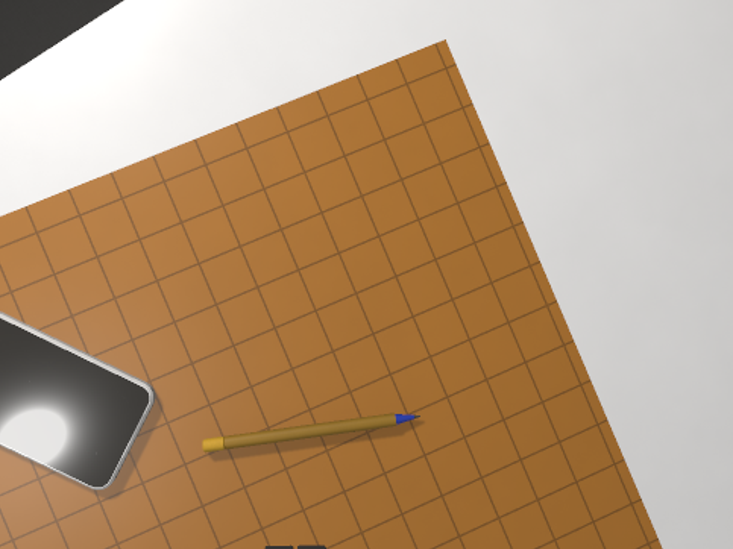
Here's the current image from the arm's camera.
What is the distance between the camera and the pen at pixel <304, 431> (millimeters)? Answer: 319
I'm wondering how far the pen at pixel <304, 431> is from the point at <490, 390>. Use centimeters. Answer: 13
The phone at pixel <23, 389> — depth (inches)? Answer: 12
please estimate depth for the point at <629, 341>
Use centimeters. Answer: 37
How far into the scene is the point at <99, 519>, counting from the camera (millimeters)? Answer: 303
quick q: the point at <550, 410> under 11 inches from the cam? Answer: No
